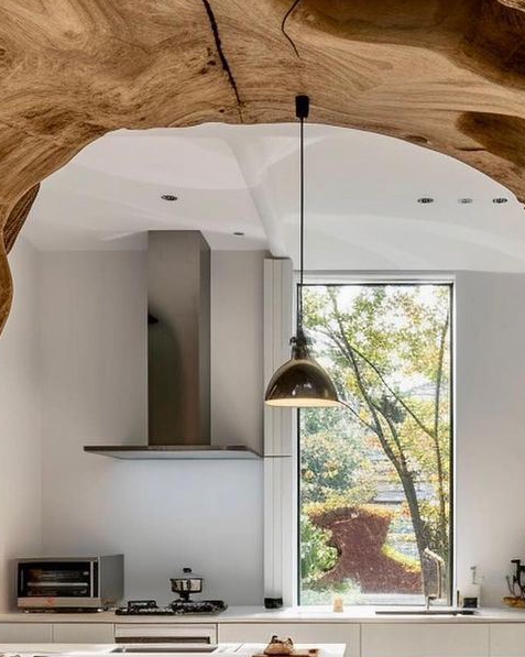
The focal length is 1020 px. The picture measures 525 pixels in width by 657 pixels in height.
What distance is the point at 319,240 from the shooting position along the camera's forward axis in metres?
5.61

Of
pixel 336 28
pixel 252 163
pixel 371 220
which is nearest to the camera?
pixel 336 28

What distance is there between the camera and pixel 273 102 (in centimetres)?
232

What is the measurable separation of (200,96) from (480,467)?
4001mm

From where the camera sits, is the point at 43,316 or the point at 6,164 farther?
the point at 43,316

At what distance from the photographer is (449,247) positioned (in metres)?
5.58

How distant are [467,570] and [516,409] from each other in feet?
3.20

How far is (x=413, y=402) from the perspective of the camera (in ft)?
19.8

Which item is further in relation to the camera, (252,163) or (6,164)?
(252,163)

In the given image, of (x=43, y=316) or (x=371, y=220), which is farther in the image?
(x=43, y=316)

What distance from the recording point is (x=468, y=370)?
5.88 m

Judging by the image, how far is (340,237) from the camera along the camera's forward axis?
217 inches

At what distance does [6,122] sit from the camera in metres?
2.53

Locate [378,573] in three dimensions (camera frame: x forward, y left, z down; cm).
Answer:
(588, -68, 144)

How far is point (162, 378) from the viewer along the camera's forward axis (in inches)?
225

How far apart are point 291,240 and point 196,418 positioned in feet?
3.63

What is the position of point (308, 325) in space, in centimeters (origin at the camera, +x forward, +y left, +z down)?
(613, -28, -2)

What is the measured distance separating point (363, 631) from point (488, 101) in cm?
379

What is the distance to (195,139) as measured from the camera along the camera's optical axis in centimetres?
405

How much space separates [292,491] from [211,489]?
19.7 inches

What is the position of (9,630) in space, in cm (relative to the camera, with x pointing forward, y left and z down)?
(531, 130, 156)

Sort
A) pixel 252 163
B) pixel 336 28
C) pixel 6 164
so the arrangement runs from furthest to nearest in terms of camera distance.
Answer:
pixel 252 163 → pixel 6 164 → pixel 336 28

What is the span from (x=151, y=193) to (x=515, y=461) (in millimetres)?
2574
